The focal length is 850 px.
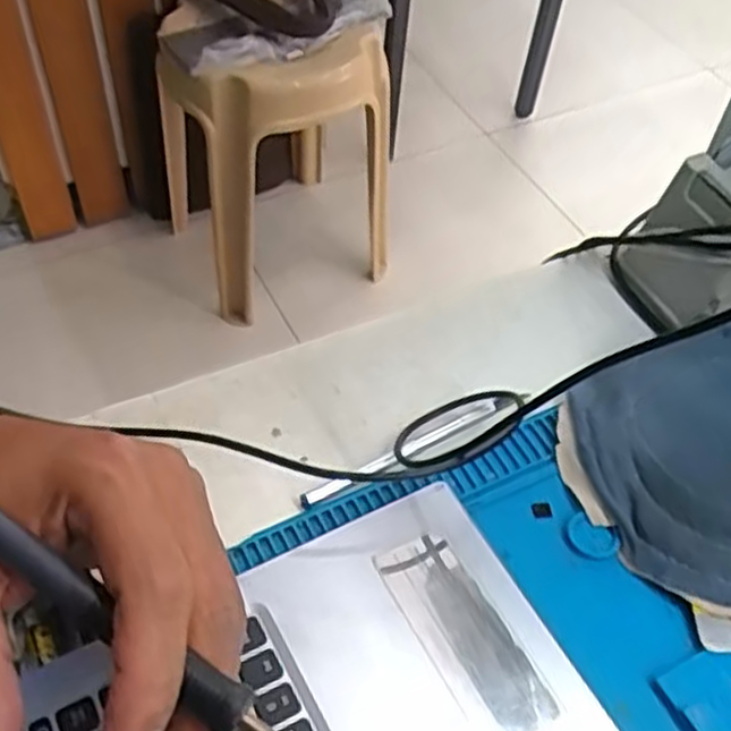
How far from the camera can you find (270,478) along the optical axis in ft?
1.353

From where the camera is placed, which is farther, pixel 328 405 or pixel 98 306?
pixel 98 306

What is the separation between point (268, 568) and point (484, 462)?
4.74 inches

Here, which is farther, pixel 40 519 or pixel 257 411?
pixel 257 411

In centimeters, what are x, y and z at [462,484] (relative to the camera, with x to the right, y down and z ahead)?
(4.7, 5.8, 41.6)

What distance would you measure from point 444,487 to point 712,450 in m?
0.128

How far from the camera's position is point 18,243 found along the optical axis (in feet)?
5.307

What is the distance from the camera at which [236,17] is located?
3.920 feet

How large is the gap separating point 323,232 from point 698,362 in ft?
4.001

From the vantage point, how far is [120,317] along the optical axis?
65.76 inches

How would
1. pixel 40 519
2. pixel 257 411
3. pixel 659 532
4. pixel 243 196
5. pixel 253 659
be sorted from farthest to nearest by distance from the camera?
pixel 243 196 → pixel 257 411 → pixel 659 532 → pixel 253 659 → pixel 40 519

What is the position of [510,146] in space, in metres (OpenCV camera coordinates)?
(0.304, -0.462, 1.823)

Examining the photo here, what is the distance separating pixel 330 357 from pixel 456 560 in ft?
0.457

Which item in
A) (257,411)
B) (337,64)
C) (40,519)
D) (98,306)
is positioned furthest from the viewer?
(98,306)

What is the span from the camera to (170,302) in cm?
166.3

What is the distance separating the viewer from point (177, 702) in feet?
0.773

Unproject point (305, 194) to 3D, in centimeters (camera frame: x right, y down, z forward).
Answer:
(-11.6, -32.5, 161.3)

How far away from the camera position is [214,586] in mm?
267

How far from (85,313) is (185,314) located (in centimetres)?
19.8

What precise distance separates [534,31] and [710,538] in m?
1.458

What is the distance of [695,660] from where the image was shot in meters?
0.366

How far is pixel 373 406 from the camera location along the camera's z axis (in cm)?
44.7
